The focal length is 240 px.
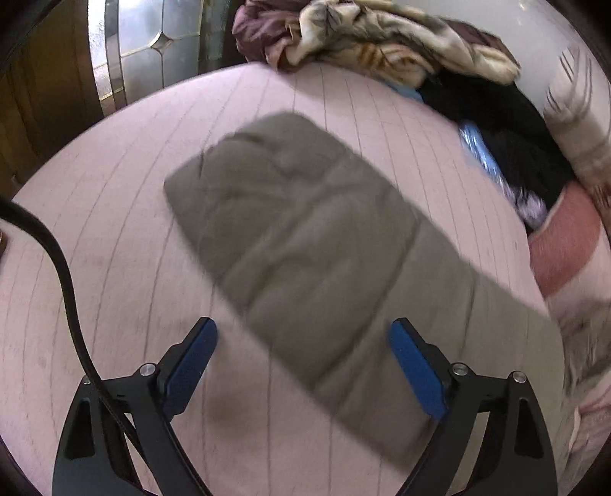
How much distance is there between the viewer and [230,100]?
0.20 m

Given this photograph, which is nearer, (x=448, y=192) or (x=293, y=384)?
(x=293, y=384)

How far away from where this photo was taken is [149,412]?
0.147 ft

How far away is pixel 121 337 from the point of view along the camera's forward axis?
9.3 centimetres

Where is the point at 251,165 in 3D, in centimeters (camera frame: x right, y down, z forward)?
(-3.1, -5.2, 12.7)

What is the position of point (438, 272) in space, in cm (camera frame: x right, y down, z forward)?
(9.2, 1.2, 14.1)

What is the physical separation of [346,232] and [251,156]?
7.2cm

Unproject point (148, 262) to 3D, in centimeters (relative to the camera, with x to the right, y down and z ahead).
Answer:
(-9.1, 0.4, 11.6)

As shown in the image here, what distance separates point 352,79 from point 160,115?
267mm

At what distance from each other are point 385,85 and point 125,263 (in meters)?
0.42

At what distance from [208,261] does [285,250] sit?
4.0 centimetres

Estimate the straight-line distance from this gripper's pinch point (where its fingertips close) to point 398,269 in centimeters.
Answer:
6.3

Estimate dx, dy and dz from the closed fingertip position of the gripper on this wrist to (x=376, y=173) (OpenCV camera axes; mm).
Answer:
(55, -97, 33)

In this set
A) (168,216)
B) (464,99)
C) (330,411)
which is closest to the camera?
(330,411)

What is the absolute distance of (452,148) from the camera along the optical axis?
10.46 inches

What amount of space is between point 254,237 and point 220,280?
0.03m

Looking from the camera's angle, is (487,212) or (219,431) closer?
(219,431)

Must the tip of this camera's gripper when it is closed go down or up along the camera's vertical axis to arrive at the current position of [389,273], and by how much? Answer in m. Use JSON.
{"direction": "up", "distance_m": 0.024}

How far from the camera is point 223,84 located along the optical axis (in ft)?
0.69

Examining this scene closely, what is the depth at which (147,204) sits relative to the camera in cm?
13.0

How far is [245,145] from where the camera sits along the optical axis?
0.430 ft

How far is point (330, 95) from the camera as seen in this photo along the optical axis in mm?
239

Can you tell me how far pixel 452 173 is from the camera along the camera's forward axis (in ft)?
0.79

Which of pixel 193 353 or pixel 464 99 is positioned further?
pixel 464 99

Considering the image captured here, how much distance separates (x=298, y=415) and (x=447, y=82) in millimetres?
528

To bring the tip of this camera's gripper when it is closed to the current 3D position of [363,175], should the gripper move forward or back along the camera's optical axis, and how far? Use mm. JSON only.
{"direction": "forward", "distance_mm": 24}

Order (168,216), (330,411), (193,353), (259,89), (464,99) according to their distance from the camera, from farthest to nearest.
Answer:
1. (464,99)
2. (259,89)
3. (168,216)
4. (330,411)
5. (193,353)
